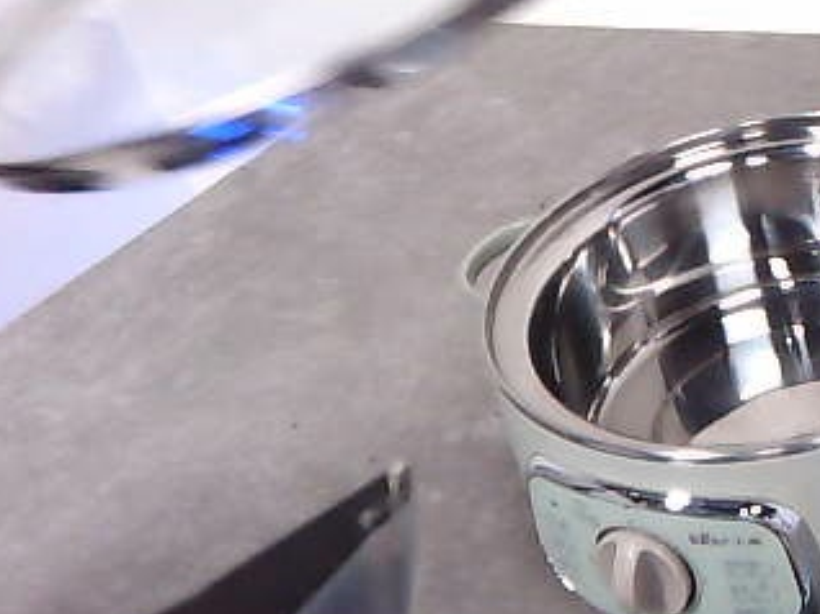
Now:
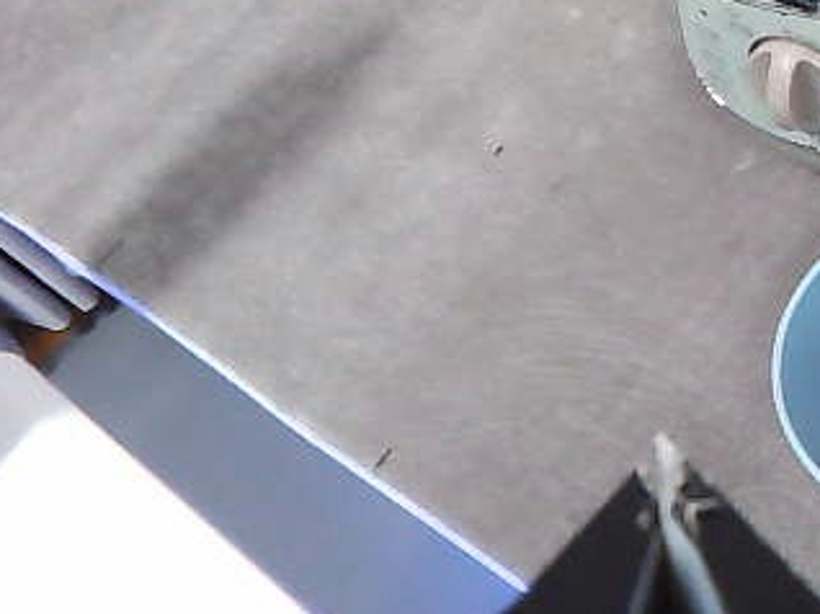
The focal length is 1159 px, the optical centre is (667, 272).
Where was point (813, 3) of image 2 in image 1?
[656, 498]
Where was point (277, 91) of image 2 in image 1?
[123, 578]
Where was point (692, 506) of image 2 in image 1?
on the gripper
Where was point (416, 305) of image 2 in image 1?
out of view
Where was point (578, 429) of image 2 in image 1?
out of view
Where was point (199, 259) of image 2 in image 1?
out of view
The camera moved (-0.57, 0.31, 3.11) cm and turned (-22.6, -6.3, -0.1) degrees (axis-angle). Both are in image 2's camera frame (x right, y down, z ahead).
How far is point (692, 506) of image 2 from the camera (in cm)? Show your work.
Match in image 1: it moves with the camera, so can't triangulate
Depth by eye ≈ 11.8 cm
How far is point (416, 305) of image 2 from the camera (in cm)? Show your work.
Match in image 1: out of view, so can't triangulate
Depth by eye ≈ 50.9 cm
